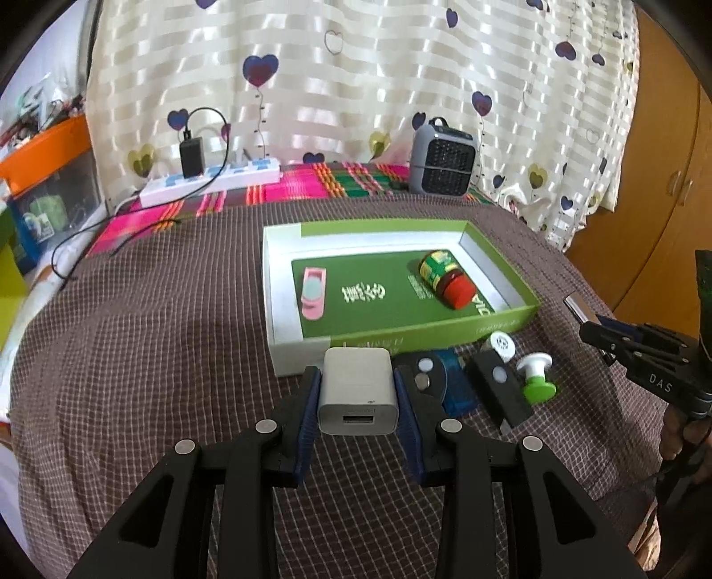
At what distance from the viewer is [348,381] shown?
0.366 feet

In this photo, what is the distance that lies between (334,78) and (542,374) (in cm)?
54.1

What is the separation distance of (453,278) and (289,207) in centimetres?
23.7

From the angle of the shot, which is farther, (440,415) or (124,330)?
(124,330)

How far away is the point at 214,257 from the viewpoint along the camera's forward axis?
26.1 cm

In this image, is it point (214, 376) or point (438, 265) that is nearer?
point (214, 376)

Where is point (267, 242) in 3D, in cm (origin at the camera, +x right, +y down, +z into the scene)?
(-8.5, -5.9, 25.3)

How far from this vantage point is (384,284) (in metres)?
0.257

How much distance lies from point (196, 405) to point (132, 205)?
16.80 inches

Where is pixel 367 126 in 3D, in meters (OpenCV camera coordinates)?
(0.025, -0.358, 0.475)

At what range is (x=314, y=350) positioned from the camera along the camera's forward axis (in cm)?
16.7

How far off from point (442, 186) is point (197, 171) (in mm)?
413

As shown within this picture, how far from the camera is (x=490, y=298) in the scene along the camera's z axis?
26.3cm

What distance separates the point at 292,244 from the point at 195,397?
0.175 metres

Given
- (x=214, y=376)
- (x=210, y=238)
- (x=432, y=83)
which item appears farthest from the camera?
(x=432, y=83)

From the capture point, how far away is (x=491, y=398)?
6.65 inches

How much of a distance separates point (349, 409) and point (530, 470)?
0.071 metres

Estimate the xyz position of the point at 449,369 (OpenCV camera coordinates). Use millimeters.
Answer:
(67, 47, 184)

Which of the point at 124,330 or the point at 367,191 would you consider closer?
the point at 124,330

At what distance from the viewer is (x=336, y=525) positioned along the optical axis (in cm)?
11.4

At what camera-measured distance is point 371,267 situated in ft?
0.895

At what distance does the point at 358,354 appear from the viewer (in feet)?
0.410

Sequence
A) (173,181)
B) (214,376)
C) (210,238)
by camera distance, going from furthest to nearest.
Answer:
1. (173,181)
2. (210,238)
3. (214,376)
